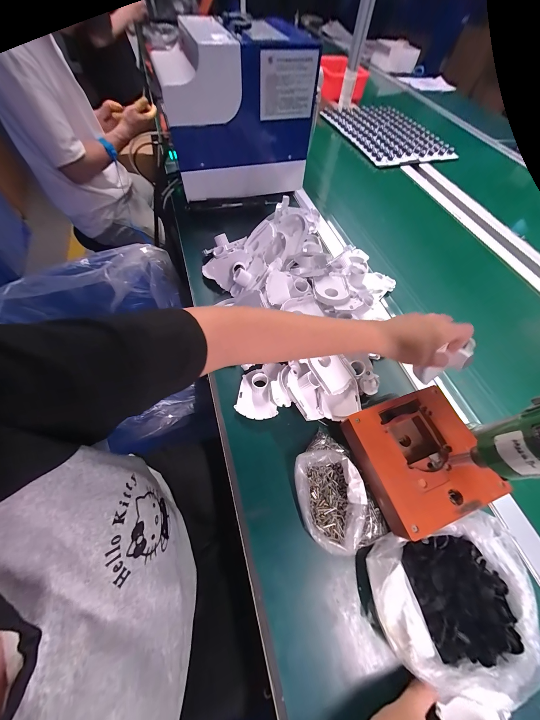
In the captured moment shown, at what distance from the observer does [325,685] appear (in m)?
0.27

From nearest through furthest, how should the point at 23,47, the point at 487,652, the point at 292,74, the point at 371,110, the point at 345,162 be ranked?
the point at 487,652, the point at 292,74, the point at 23,47, the point at 371,110, the point at 345,162

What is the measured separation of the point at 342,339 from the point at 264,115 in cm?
55.9

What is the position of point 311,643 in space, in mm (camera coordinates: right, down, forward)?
(48, 327, 285)

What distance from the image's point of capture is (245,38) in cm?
44.4

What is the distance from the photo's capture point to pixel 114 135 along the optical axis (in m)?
0.74

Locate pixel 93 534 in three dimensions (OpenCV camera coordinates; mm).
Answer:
(-135, 134, 189)

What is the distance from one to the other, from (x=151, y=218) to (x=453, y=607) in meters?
1.15

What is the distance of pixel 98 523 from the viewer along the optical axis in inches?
7.55

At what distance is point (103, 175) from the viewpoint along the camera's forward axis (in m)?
0.78

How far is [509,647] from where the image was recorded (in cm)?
27.1

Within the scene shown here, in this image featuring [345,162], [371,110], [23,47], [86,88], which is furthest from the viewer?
[345,162]

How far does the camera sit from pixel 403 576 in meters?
0.28

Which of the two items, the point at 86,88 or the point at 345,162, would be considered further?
the point at 345,162

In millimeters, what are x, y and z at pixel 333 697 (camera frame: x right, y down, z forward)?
(68, 359, 263)

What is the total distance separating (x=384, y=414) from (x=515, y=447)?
180 mm

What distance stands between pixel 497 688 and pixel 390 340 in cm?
36.0

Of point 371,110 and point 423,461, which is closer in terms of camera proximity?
point 423,461

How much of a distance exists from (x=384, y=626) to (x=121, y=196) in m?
1.23

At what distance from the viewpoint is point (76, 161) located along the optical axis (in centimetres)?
67.6

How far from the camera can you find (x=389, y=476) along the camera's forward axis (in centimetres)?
31.8

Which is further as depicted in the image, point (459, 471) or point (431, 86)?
point (431, 86)

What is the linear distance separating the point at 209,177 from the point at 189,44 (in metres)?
0.21
